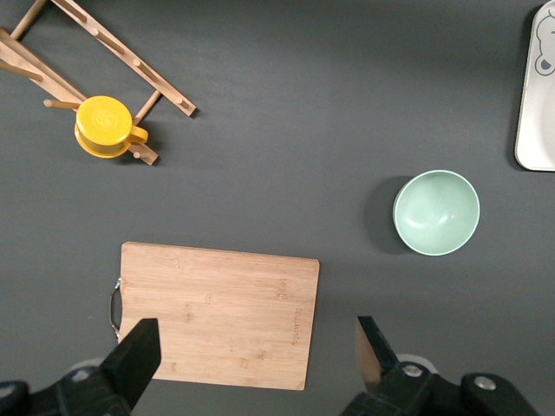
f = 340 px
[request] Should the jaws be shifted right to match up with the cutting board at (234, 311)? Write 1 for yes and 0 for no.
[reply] 0
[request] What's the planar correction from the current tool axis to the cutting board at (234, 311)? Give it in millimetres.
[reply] left 68, down 144
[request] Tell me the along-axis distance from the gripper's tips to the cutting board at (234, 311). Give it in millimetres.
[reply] 399
